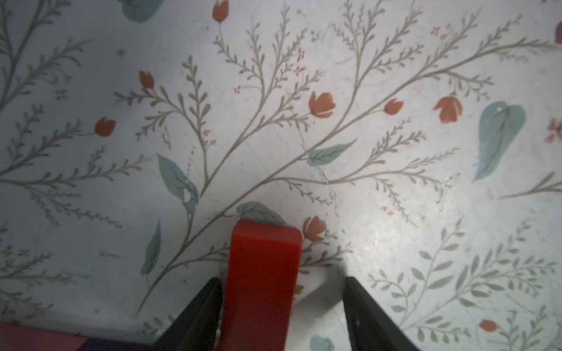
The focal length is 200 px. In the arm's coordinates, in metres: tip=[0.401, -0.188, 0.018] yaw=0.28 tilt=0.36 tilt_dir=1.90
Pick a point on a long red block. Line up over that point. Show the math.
Long red block: pixel (266, 246)
Spot straight below the gripper: (280, 286)
Gap right in the picture ≈ -0.005 m
Gap up in the picture ≈ 0.024 m
Picture right, in the arm's axes = (cos(yaw), sin(yaw)) = (cos(0.28), sin(0.28)) = (0.961, 0.276)
Picture up, in the arm's axes = (-sin(yaw), cos(yaw)) = (-0.276, 0.961)
Move = gap right * picture right + gap up * picture up = -0.005 * (0.961, 0.276) + 0.024 * (-0.276, 0.961) = (-0.011, 0.022) m
New position = tip + move = (0.401, -0.188) + (-0.011, 0.022) = (0.390, -0.166) m
Length of the move = sqrt((-0.011)^2 + 0.022^2) = 0.025 m
Lined up already (within 0.02 m)? 0.025 >= 0.02, so no
